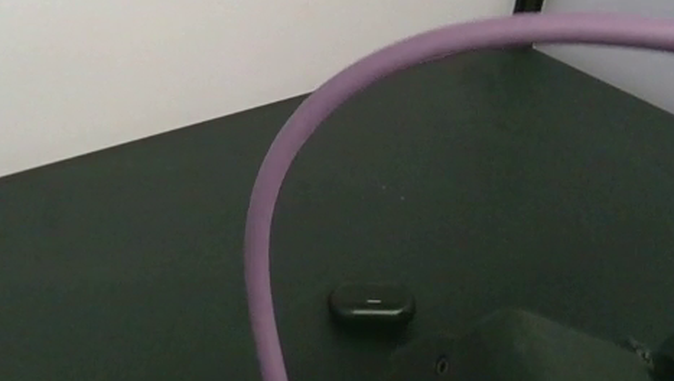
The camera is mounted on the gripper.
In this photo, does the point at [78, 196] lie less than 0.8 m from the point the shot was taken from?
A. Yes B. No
A.
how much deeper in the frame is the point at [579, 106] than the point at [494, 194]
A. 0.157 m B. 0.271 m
A.
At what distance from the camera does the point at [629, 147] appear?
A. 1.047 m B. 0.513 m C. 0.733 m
C.
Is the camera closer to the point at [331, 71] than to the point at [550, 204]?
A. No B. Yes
A.
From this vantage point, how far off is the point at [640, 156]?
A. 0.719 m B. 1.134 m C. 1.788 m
A.
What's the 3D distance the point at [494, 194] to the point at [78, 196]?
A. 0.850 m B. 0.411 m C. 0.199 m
B.
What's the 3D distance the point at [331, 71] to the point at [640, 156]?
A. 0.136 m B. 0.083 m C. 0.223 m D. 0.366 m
D.
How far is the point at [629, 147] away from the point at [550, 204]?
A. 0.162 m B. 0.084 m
A.
